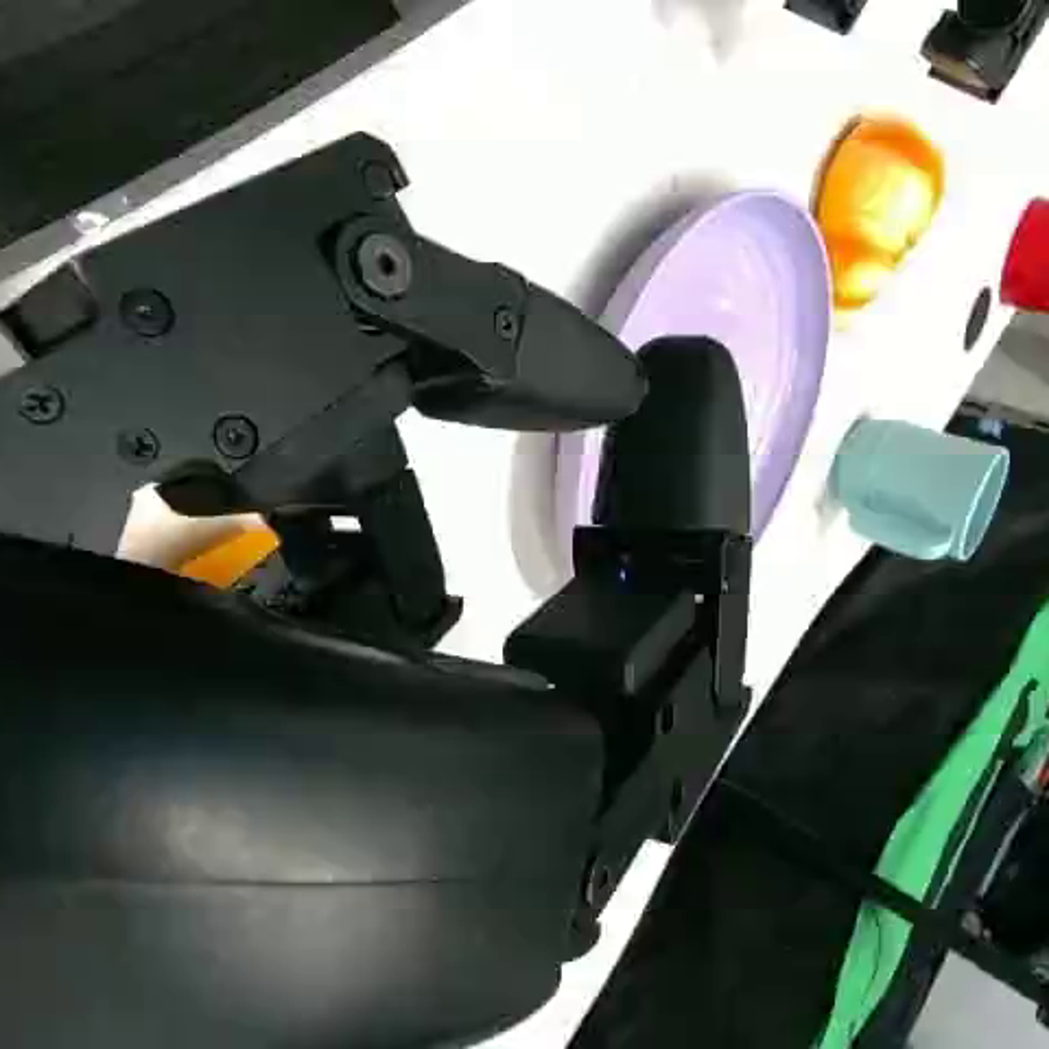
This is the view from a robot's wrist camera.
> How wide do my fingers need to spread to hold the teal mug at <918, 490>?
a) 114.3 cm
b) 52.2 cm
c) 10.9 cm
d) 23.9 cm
c)
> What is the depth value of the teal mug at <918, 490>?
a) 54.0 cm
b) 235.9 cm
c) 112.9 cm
a)
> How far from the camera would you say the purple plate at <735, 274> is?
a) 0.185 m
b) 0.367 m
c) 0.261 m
b)
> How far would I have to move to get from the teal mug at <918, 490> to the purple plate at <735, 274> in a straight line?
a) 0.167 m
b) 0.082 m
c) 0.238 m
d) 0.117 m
c)
